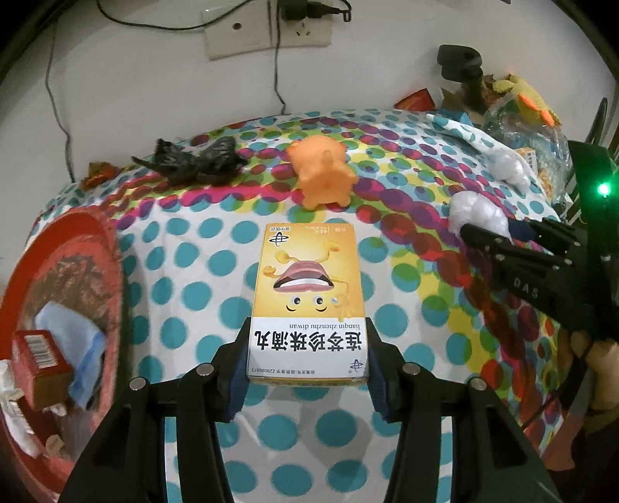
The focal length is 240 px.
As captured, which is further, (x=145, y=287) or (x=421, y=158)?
(x=421, y=158)

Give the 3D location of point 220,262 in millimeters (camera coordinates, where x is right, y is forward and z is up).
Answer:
(-68, 177, 0)

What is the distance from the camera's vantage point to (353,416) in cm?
11.9

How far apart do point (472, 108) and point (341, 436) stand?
0.563m

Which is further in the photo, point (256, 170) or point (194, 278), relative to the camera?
point (256, 170)

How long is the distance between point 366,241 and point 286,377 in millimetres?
127

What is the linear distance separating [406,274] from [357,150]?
0.552 feet

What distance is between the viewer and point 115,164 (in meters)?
0.266

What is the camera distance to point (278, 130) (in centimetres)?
28.7

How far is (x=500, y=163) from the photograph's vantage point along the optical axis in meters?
0.222

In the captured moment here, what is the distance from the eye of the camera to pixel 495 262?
0.462ft

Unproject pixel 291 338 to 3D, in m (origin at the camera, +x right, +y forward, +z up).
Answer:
(-0.007, 0.102, -0.033)

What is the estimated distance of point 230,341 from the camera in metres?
0.145

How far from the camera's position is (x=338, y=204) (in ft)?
0.669

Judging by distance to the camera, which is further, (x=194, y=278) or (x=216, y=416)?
(x=194, y=278)

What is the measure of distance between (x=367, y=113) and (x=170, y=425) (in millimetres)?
448

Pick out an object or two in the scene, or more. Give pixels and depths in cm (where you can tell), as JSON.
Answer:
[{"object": "spotted cloth", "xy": [186, 248], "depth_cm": 18.5}, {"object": "yellow box", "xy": [308, 306], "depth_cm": 11.0}, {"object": "red basket", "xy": [77, 232]}]

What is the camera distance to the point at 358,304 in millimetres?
110
